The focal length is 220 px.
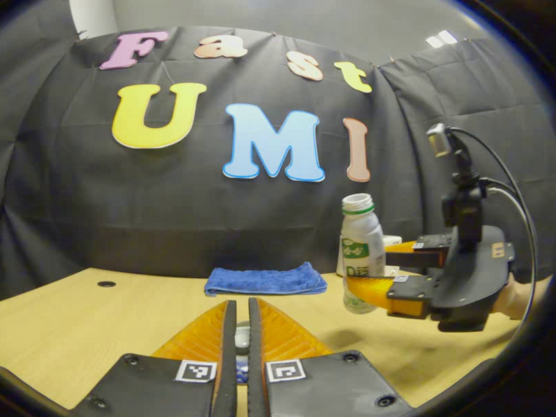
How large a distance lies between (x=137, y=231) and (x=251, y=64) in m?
0.929

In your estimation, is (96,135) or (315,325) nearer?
(315,325)

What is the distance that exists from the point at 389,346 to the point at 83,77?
57.97 inches

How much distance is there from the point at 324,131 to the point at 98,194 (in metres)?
0.910

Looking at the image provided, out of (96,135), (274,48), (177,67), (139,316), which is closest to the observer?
(139,316)

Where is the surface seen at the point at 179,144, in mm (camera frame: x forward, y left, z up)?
(673, 334, 258)

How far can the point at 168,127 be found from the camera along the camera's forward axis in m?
0.656

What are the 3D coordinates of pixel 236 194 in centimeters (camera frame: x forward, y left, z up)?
(71.6, 13.7, 5.2)

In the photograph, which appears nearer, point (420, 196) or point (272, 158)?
point (272, 158)

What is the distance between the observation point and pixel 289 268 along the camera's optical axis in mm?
766

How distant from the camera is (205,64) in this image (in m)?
0.729

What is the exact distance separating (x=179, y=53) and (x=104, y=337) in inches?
47.56

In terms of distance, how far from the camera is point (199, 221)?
0.675 metres

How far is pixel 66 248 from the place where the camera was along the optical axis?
51.0 centimetres

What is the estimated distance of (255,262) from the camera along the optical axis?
732 mm

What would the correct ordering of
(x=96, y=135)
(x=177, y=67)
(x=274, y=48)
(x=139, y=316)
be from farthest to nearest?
(x=274, y=48)
(x=177, y=67)
(x=96, y=135)
(x=139, y=316)

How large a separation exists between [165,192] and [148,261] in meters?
0.279

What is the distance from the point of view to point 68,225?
1.678 feet

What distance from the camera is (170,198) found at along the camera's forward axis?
65.2cm

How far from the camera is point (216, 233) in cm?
68.9

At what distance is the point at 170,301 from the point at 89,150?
0.668m

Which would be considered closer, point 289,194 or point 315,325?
point 315,325

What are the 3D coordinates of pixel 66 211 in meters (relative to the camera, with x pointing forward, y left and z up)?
(0.506, 0.747, -0.016)
